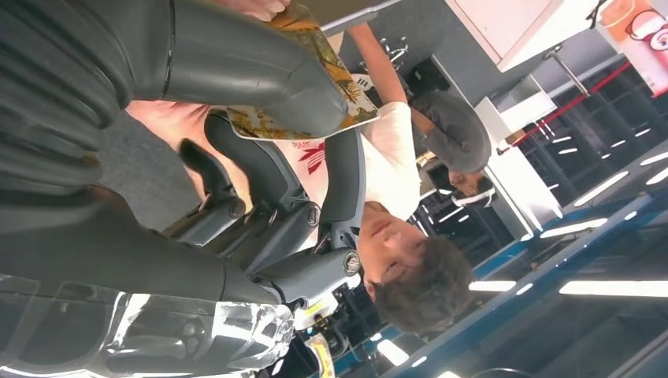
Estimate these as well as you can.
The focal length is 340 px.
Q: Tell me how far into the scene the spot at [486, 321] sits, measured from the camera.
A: 300.0 cm
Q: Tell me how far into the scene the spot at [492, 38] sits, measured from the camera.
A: 57.5 cm
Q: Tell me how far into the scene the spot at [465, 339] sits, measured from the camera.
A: 301.4 cm
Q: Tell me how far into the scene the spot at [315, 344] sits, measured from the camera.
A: 183.4 cm
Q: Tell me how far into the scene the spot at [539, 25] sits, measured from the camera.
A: 50.0 cm
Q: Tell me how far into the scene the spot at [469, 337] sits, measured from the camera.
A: 301.2 cm
